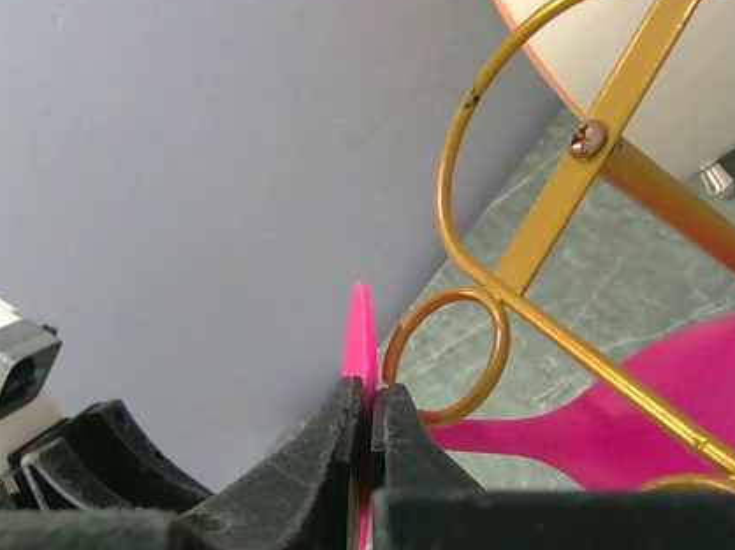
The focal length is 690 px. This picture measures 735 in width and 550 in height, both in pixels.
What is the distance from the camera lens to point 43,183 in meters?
0.614

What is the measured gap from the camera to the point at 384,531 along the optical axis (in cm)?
3.3

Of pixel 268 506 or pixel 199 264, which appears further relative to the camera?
pixel 199 264

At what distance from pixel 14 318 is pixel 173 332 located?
1.238 feet

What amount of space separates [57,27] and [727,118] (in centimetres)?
49.0

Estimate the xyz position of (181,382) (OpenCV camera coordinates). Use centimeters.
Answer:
(-20.5, 11.9, 77.0)

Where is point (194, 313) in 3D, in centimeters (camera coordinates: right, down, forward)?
(-18.0, 4.1, 72.8)

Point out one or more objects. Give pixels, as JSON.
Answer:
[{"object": "gold rail", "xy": [618, 375]}]

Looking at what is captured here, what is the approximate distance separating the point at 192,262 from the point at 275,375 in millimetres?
179

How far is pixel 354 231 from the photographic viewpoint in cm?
73.0

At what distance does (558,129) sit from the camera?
2.213 feet

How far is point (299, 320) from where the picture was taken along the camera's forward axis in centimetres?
77.2

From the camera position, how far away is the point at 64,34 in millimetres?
561

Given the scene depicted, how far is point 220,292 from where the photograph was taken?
2.373 ft

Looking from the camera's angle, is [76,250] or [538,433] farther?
[76,250]

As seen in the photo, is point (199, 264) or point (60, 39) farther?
point (199, 264)

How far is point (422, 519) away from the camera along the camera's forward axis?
0.109 ft

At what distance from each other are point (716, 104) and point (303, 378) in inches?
21.79
